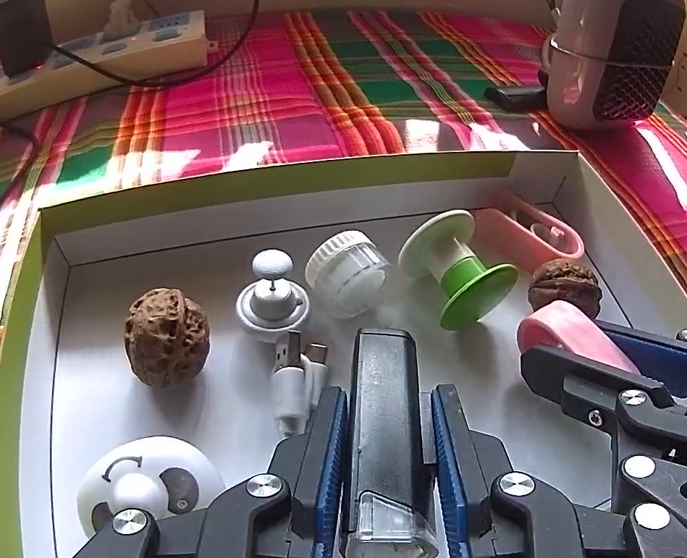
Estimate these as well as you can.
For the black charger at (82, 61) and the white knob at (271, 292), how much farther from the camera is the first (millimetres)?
110 mm.
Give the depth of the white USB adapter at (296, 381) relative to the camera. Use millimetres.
129 mm.
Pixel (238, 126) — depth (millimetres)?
243 mm.
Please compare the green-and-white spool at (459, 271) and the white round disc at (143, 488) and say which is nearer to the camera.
The white round disc.
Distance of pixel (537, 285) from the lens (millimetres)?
157 mm.
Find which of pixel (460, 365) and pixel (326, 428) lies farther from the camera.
Pixel (460, 365).
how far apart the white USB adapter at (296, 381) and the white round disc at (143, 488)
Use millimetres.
55 mm.
